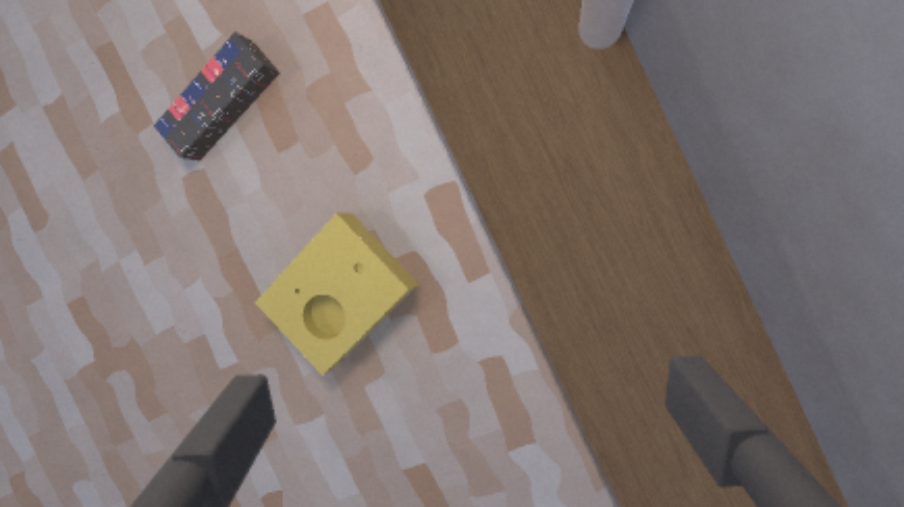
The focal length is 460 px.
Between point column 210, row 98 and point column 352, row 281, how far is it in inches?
8.6 inches
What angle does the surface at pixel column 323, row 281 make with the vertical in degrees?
90°
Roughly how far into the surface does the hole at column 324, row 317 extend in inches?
0.6 inches
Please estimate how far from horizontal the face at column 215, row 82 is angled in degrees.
0°
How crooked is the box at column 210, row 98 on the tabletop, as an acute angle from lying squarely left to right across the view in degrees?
42°
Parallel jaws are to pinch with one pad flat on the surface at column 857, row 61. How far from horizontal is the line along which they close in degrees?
0°
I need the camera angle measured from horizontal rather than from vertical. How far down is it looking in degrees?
76°
